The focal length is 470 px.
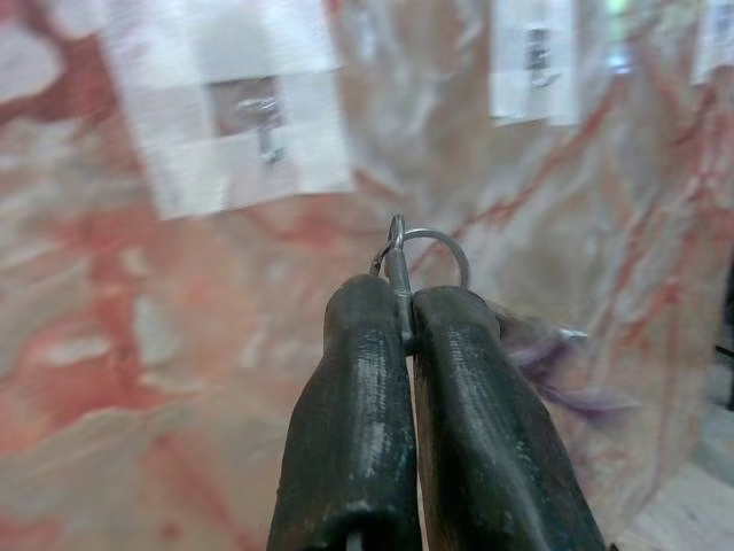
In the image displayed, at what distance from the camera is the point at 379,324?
7.8cm

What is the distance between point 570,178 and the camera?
0.38m

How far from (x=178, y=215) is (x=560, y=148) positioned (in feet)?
0.95

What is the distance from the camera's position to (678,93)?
44.9 centimetres

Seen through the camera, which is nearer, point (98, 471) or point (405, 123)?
point (98, 471)

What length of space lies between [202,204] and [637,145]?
15.60 inches

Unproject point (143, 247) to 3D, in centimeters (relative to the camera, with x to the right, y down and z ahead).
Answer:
(-10.3, -1.3, 20.8)

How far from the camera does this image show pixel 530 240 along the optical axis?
0.37 m

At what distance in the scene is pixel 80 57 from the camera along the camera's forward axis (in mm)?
179

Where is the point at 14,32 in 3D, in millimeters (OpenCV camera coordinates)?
(-129, -87, 167)

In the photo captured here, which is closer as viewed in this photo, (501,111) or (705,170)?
(501,111)

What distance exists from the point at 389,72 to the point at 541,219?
185 millimetres

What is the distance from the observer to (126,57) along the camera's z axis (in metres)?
0.19

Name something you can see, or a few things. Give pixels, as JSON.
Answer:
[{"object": "keys", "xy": [427, 256]}]

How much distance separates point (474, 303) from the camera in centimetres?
8.7

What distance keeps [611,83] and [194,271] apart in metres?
0.36

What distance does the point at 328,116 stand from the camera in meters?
0.24

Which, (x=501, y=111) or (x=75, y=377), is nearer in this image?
(x=75, y=377)
